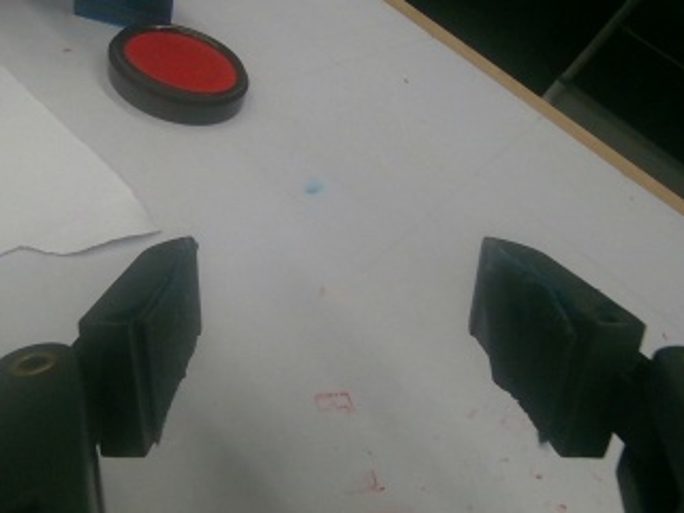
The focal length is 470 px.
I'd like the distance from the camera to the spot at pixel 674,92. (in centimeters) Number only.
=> 135.2
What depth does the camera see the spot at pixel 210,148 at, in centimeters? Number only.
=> 21.2
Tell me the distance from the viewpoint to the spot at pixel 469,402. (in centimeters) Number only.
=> 18.1
